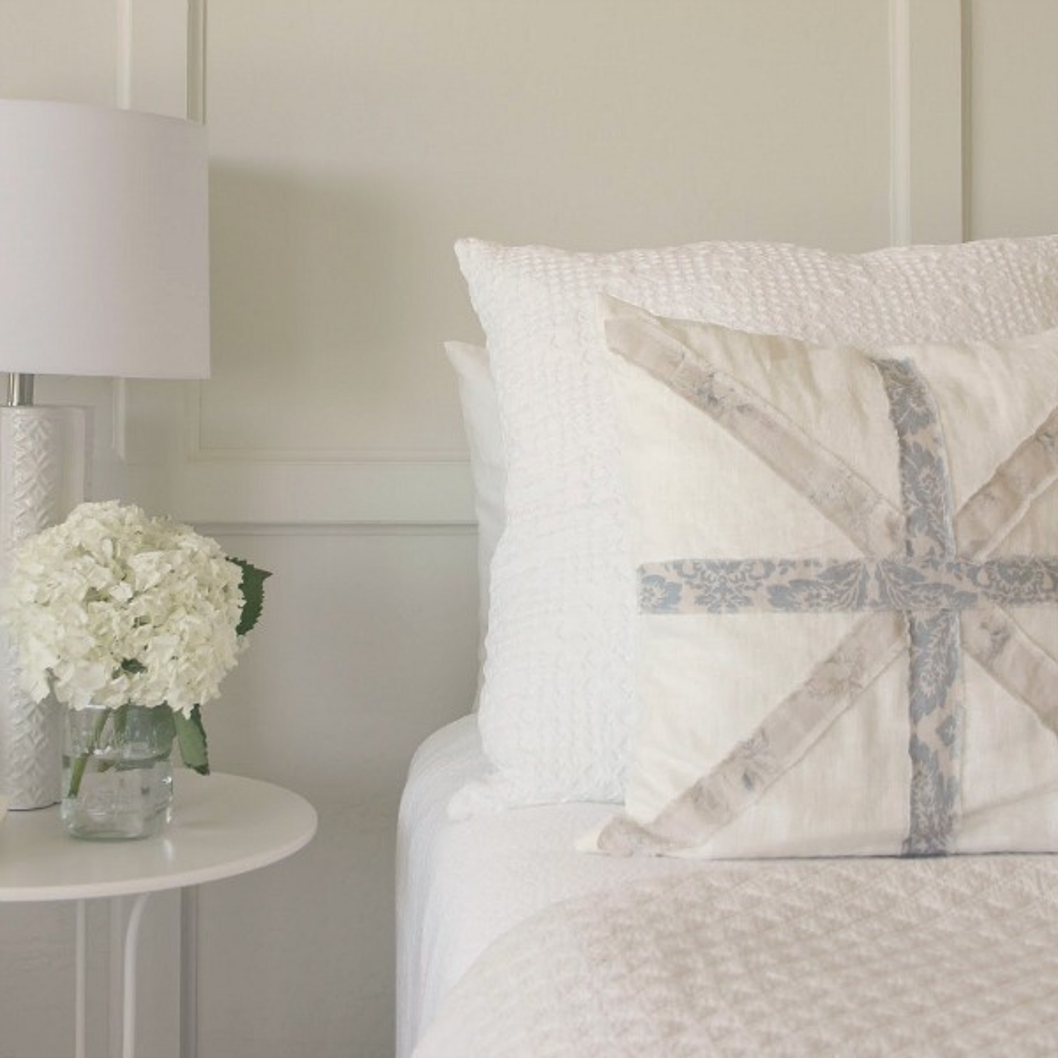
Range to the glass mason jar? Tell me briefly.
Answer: 6.5 feet or so.
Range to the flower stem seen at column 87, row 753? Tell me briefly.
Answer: 6.5 feet or so.
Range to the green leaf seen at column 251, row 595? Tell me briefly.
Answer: 6.9 feet or so.
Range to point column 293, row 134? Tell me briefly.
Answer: 7.6 feet or so.
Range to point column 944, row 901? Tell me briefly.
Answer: 5.1 feet or so.
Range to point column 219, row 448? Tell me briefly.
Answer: 7.6 feet or so.
